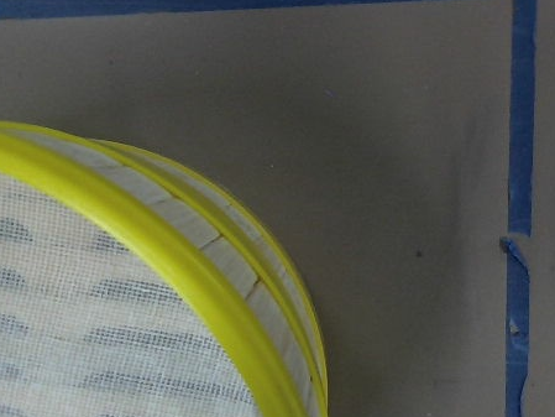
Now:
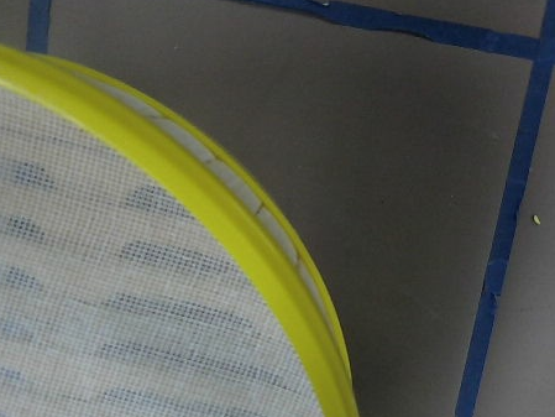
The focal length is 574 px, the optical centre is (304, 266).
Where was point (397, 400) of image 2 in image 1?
out of view
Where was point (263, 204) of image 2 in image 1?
moved
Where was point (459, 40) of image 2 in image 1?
out of view
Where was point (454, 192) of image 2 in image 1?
out of view
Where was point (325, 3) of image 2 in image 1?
out of view
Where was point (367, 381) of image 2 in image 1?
out of view
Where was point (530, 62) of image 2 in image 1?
out of view
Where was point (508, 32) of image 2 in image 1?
out of view
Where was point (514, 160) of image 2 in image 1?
out of view
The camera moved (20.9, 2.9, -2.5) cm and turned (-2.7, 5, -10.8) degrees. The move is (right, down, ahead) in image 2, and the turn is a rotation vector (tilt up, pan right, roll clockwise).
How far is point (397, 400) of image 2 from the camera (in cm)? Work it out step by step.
Same point in image 1: out of view, so can't triangulate
Estimated depth ≈ 30.1 cm
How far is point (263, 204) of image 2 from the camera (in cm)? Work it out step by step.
Same point in image 1: it moved, so can't triangulate
Estimated depth ≈ 13.7 cm
